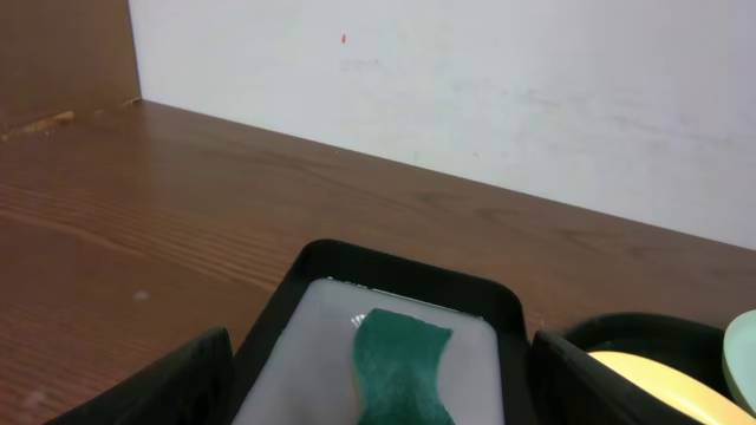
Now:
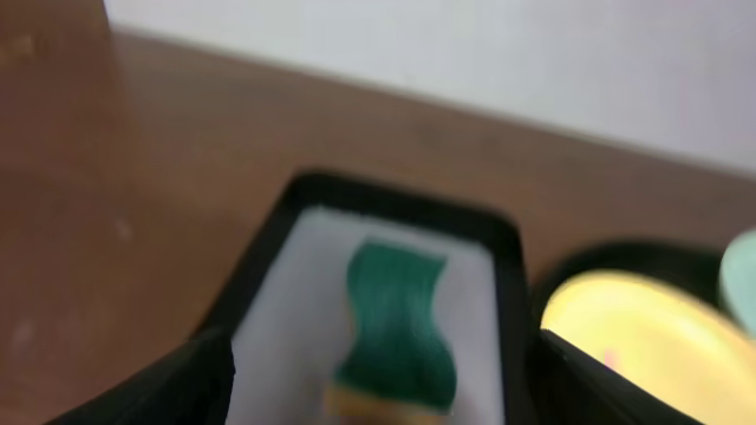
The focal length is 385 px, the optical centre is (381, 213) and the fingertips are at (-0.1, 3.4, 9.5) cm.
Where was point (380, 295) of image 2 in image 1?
[386, 363]
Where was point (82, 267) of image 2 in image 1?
[99, 332]
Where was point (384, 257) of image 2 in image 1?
[391, 324]
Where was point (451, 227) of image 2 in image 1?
[455, 300]
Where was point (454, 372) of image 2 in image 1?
out of view
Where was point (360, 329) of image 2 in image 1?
[366, 399]
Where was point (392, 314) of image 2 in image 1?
[398, 383]
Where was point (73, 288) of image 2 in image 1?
[88, 352]
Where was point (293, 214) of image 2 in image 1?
[304, 281]
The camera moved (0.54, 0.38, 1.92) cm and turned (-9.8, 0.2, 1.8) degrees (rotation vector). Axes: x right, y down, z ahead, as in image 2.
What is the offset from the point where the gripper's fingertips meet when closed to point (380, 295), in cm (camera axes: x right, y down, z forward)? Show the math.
In image 1: (386, 363)
Lens distortion: small
Corrected for the turn = (386, 363) rotated by (9.8, -0.2, -1.8) degrees = (388, 291)
Shift in x = 388 - 380 = 8 px, too small to triangulate
Depth by eye ≈ 24.8 cm
Right of the camera = (x - centre x) · depth / focal length = (380 - 381) · 24.8 / 385 = -0.1 cm
Down from the camera = (y - centre y) · depth / focal length = (295 - 213) · 24.8 / 385 = 5.3 cm
Offset = (right, down, depth) - fingertips = (-0.1, 5.3, 24.8) - (-0.1, 3.4, 9.5) = (0.0, 1.9, 15.3) cm
Between the fingers? no
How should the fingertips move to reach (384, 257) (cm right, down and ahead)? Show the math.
In image 1: (391, 324)
Lens distortion: small
Corrected for the turn = (391, 324) rotated by (9.8, -0.2, -1.8) degrees = (392, 255)
Shift in x = 392 - 384 = 8 px, too small to triangulate
Depth by eye ≈ 27.0 cm
Right of the camera = (x - centre x) · depth / focal length = (384 - 381) · 27.0 / 385 = 0.2 cm
Down from the camera = (y - centre y) · depth / focal length = (257 - 213) · 27.0 / 385 = 3.1 cm
Offset = (right, down, depth) - fingertips = (0.2, 3.1, 27.0) - (-0.1, 3.4, 9.5) = (0.3, -0.3, 17.5) cm
Between the fingers? no
